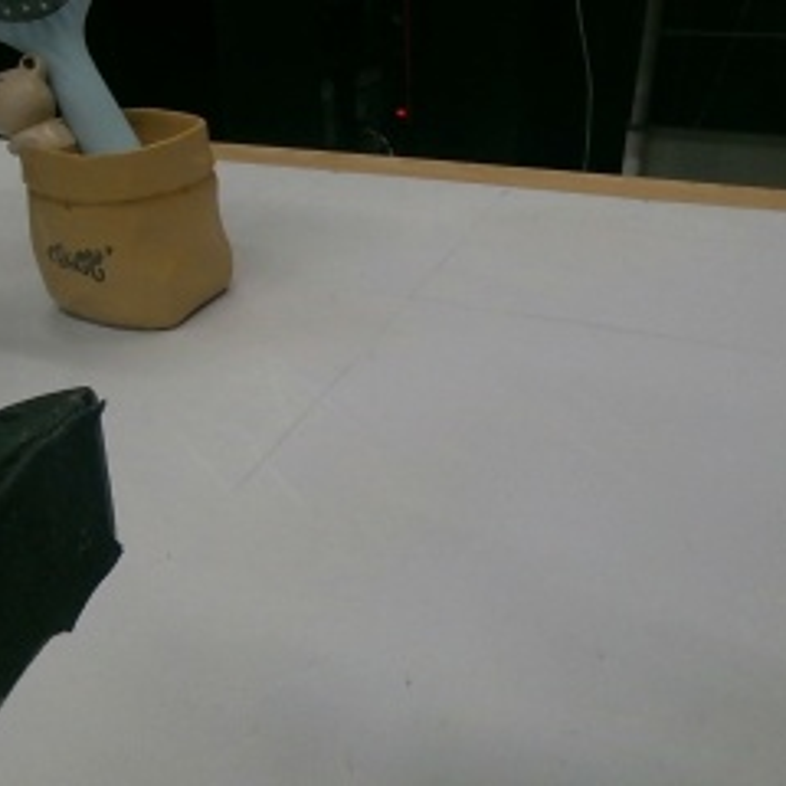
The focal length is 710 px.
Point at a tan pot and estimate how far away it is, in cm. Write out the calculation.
Location: (132, 250)
Edge pixels: (35, 240), (218, 205)
Apparent size = √((218 - 35)² + (240 - 205)²) = 186 px
Physical size ≈ 7.7 cm
Depth = focal length · physical size / apparent size = 710 · 7.7 / 186 = 29.4 cm
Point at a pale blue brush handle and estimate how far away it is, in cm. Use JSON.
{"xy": [50, 37], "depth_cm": 27.2}
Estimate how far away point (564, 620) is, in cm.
17.4
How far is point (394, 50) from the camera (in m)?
1.952
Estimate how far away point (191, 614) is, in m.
0.182
